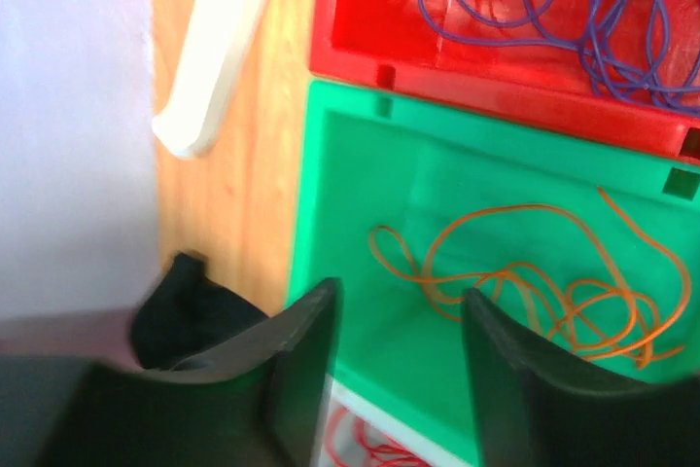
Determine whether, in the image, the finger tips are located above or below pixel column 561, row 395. above
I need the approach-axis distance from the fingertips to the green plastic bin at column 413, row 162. 0.088 meters
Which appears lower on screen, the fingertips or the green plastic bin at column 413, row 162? the fingertips
